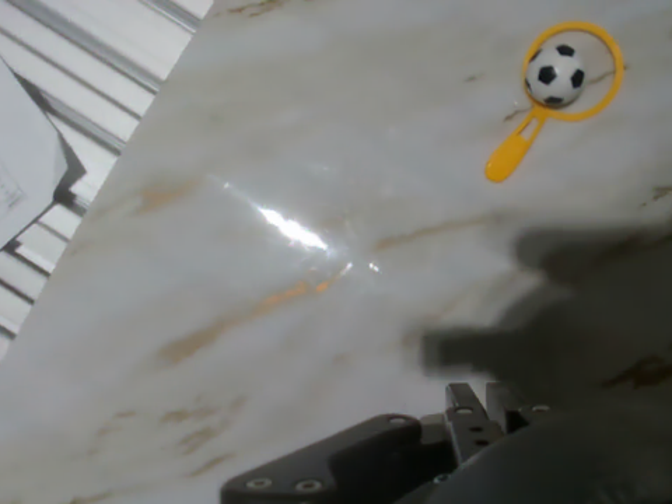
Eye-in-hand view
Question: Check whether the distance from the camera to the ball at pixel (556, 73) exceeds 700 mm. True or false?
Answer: False.

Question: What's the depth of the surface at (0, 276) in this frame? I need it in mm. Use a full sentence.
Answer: The depth of the surface at (0, 276) is 418 mm.

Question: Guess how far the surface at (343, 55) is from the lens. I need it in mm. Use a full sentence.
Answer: The camera sees the surface at (343, 55) at a depth of 396 mm.

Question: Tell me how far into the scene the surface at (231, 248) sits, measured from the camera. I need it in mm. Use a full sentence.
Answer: The surface at (231, 248) lies at roughly 403 mm from the camera.

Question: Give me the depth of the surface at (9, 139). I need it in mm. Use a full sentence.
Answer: The distance between the lens and the surface at (9, 139) is 412 mm.

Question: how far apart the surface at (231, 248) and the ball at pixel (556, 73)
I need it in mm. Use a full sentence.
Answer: Going straight from the surface at (231, 248) to the ball at pixel (556, 73) covers 220 mm.

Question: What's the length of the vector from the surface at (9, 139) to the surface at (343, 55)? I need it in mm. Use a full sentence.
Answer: In the real scene, the surface at (9, 139) and the surface at (343, 55) are separated by 217 mm, point to point.

